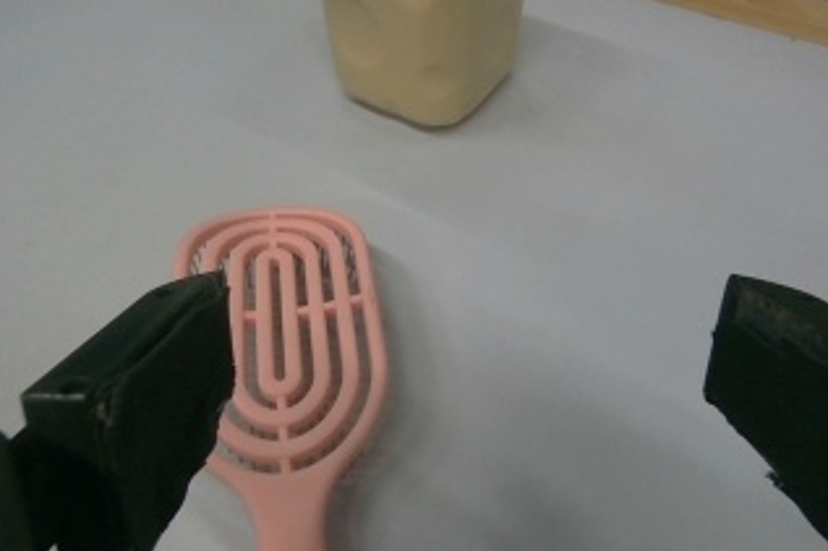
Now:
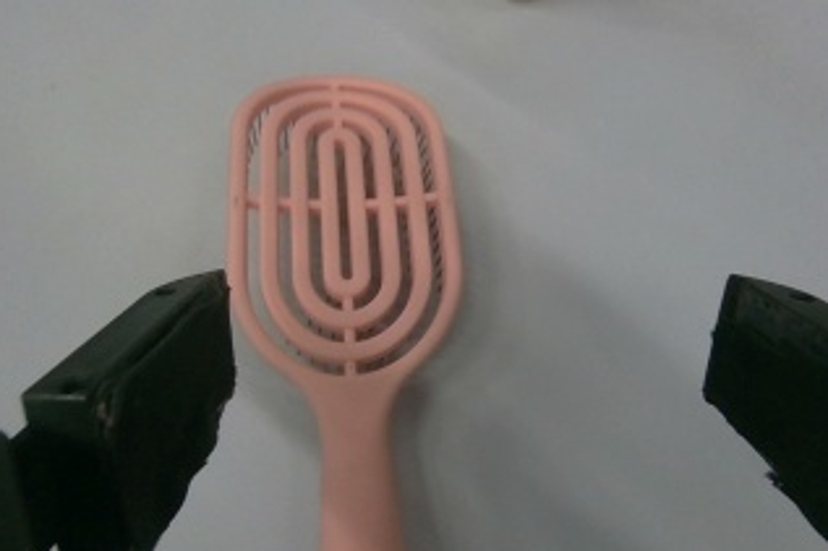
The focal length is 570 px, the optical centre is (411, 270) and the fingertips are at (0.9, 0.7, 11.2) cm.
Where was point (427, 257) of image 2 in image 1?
[354, 352]
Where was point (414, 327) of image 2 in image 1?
[345, 418]
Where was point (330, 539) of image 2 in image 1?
out of view
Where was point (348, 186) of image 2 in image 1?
[282, 297]
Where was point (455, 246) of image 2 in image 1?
[380, 340]
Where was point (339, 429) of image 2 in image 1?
[274, 528]
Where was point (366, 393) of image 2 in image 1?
[302, 488]
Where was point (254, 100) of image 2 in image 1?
[197, 231]
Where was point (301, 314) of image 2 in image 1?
[238, 418]
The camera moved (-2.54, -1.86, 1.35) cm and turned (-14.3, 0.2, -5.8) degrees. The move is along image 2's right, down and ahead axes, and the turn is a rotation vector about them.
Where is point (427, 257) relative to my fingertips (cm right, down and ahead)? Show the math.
Match in image 1: (354, 352)
Lens distortion: small
Without the rotation = (354, 352) rotated by (14.3, -0.2, 5.8) degrees = (351, 203)
Shift in x = 351 − 427 = -76 px
Pixels from centre = 351 − 411 = -60 px
Depth = (focal length × move right − pixels from centre × move ahead) ÷ shift = (570 × (-2.54) − (-60) × 1.35) ÷ (-76) = (-1447.8 − (-81)) ÷ (-76) = -1366.8 ÷ (-76) = 18.0 cm
Right of the camera = (x − centre x) × depth ÷ focal length = (427 − 411) × 18.0 ÷ 570 = 0.5 cm
Down from the camera = (y − centre y) × depth ÷ focal length = (257 − 270) × 18.0 ÷ 570 = -0.4 cm
Offset = (right, down, depth) − fingertips = (0.5, -0.4, 18.0) − (0.9, 0.7, 11.2) = (-0.4, -1.1, 6.8) cm
Is that point where the fingertips would close? no
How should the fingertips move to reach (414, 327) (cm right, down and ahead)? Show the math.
Match in image 1: (345, 418)
Lens distortion: small
Without the rotation = (345, 418) rotated by (14.3, -0.2, 5.8) degrees = (338, 266)
Shift in x = 338 − 414 = -76 px
Pixels from centre = 338 − 411 = -73 px
Depth = (focal length × move right − pixels from centre × move ahead) ÷ shift = (570 × (-2.54) − (-73) × 1.35) ÷ (-76) = (-1447.8 − (-98.55)) ÷ (-76) = -1349.25 ÷ (-76) = 17.8 cm
Right of the camera = (x − centre x) × depth ÷ focal length = (414 − 411) × 17.8 ÷ 570 = 0.1 cm
Down from the camera = (y − centre y) × depth ÷ focal length = (327 − 270) × 17.8 ÷ 570 = 1.8 cm
Offset = (right, down, depth) − fingertips = (0.1, 1.8, 17.8) − (0.9, 0.7, 11.2) = (-0.8, 1.1, 6.6) cm
Is that point where the fingertips would close? no
